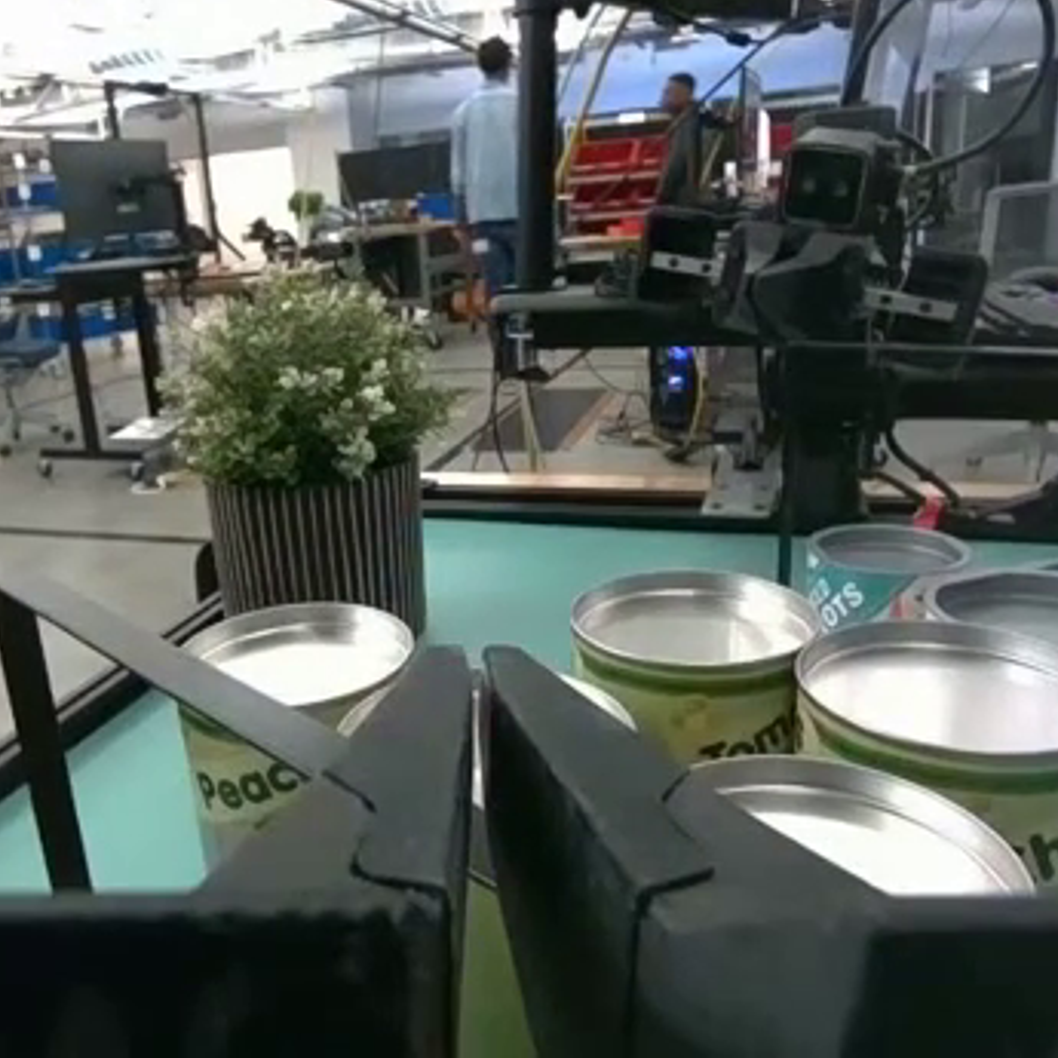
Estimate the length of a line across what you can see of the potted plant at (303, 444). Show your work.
Actual size ≈ 13.8 cm
Edge pixels: (177, 432), (415, 455)
Apparent size = √((415 - 177)² + (455 - 432)²) = 239 px
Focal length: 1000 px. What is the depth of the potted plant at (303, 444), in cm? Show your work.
Distance from the camera = focal length × actual size / apparent size = 1000 × 13.8 / 239 = 57.7 cm
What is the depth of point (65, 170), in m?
4.19
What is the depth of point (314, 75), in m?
5.24
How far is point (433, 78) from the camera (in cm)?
523.2
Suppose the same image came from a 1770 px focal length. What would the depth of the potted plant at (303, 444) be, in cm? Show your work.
Distance from the camera = focal length × actual size / apparent size = 1770 × 13.8 / 239 = 102.2 cm
